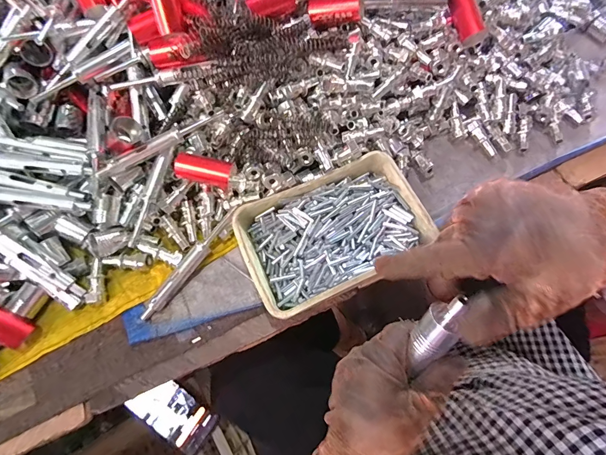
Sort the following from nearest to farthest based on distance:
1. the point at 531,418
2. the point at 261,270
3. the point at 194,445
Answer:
1. the point at 531,418
2. the point at 261,270
3. the point at 194,445

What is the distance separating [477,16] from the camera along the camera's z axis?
1.345ft

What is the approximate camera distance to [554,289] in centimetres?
20.3

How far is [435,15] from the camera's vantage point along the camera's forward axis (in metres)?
0.43

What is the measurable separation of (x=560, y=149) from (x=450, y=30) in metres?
0.22

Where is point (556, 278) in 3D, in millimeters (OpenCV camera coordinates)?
(152, 30, 201)

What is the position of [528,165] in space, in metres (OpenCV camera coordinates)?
(0.293, -0.080, 0.438)

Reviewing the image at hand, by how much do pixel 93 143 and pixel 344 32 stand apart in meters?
0.33

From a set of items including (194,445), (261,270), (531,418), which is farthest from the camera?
(194,445)

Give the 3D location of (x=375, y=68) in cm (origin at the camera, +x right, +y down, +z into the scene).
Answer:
(9.0, -19.4, 42.6)

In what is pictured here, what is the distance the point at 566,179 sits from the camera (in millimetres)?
433

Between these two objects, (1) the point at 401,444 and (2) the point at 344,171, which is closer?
(1) the point at 401,444

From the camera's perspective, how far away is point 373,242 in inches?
15.86

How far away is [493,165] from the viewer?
451 mm

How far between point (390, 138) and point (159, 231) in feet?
1.03

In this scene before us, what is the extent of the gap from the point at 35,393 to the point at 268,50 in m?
0.44

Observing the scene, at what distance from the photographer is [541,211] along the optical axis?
0.694 ft

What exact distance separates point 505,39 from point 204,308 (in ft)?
1.66

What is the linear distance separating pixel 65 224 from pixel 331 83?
1.150 ft

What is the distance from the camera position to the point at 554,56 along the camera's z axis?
466 millimetres

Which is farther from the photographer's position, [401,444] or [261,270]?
[261,270]

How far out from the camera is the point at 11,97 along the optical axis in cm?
43.2

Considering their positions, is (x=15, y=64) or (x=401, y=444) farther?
(x=15, y=64)
